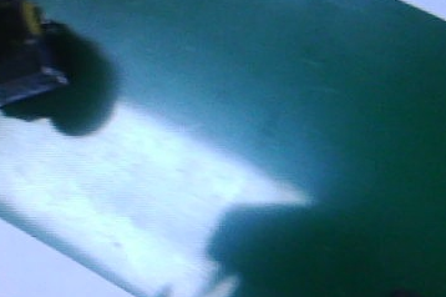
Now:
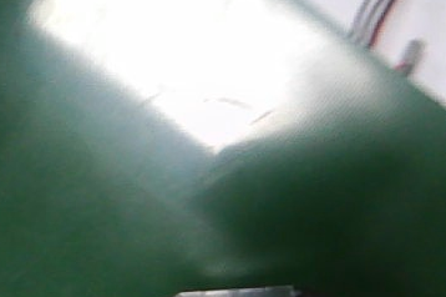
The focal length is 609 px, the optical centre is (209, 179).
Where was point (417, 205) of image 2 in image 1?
[283, 18]
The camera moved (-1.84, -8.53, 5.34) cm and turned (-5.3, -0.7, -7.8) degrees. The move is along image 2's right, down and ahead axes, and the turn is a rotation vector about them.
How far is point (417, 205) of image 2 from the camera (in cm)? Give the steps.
Match in image 1: (283, 18)
Lens distortion: small
With the camera's turn undone = (283, 18) rotated by (5.3, 0.7, 7.8) degrees = (319, -32)
Shift in y = -32 - 205 = -237 px
Pixels from centre = -32 - 179 = -211 px
Depth = (focal length * move down - pixels from centre * move ahead) / shift = (609 * (-8.53) - (-211) * 5.34) / (-237) = (-5194.77 - (-1126.74)) / (-237) = -4068.03 / (-237) = 17.2 cm
